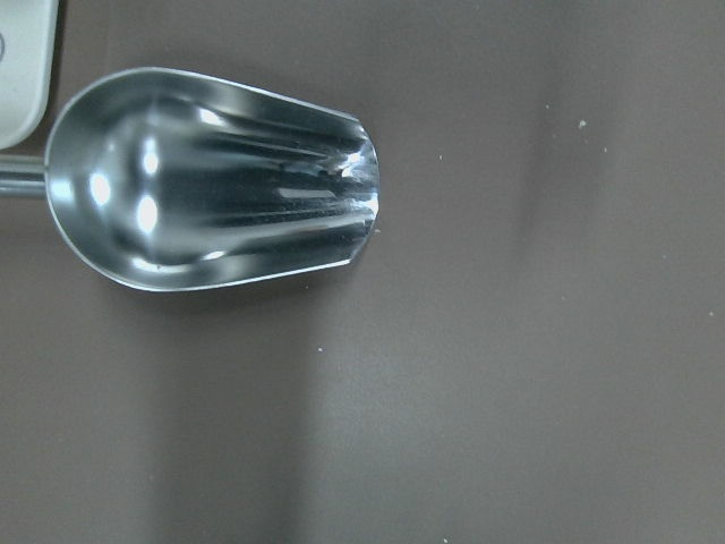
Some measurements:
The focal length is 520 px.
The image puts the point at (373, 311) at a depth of 28.0 cm.
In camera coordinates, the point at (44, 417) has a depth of 29.9 cm.
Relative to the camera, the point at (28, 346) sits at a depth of 29.2 cm.
